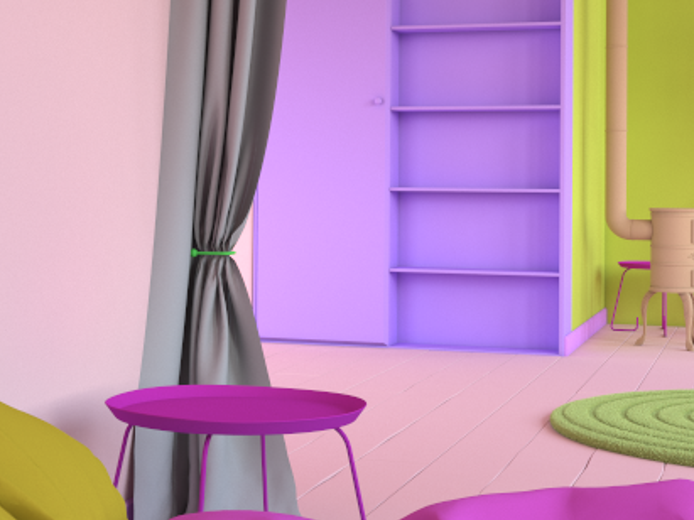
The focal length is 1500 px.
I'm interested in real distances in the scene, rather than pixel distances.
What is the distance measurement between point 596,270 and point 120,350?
21.8 ft

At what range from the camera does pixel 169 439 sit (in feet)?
13.4

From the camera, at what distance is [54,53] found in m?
3.49

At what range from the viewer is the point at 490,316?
29.2 ft

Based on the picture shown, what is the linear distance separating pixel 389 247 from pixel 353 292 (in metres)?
0.34

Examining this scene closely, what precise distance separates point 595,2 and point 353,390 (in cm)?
400

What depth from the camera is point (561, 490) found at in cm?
241

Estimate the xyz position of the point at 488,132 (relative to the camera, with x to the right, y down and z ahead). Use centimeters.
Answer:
(83, -75, 884)

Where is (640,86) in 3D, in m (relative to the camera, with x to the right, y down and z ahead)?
(2.02, -1.20, 10.53)

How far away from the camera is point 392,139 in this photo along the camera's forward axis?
8834 millimetres

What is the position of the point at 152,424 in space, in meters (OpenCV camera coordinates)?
(-0.42, 0.35, 3.21)

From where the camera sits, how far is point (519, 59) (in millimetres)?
8781

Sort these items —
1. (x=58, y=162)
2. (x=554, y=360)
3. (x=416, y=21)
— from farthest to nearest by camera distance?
(x=416, y=21) > (x=554, y=360) > (x=58, y=162)

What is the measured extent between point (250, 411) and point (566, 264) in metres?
5.33

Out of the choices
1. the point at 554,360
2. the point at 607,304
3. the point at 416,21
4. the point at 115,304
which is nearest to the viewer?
the point at 115,304

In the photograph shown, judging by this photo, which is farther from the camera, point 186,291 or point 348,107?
point 348,107

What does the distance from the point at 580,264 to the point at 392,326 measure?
1.23m

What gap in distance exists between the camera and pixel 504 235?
885 cm

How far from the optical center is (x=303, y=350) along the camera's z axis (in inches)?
340

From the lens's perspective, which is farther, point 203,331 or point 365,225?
point 365,225

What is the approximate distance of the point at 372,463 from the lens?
5199mm

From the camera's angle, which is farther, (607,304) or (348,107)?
(607,304)

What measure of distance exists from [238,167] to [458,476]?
54.3 inches
